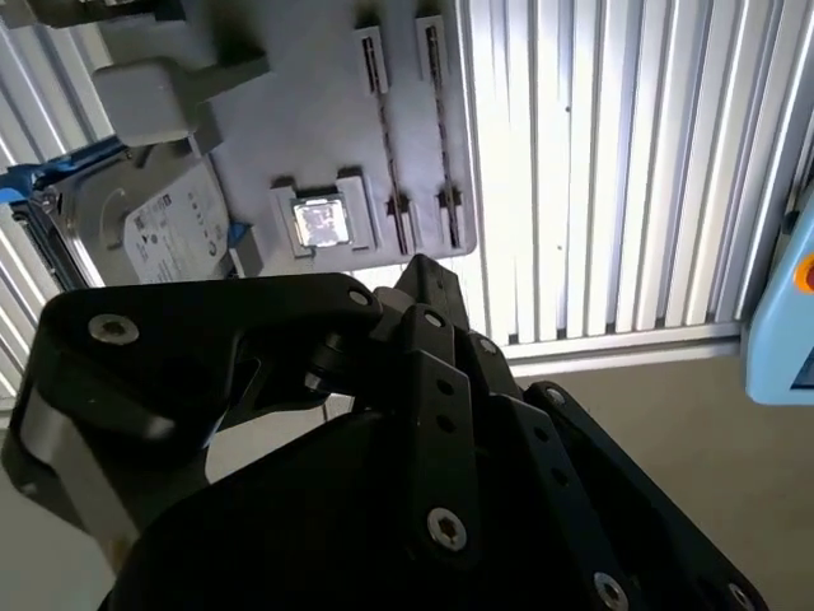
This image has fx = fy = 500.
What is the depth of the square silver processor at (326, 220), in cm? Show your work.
True span: about 3.8 cm
Endpoints: (295, 225), (348, 218)
Apparent span = sqrt((348 - 295)^2 + (225 - 218)^2) = 53 px
Depth = focal length * true span / apparent span = 500 * 3.8 / 53 = 35.8 cm
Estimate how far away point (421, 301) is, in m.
0.138
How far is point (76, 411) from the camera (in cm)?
6.8
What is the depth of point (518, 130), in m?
0.331
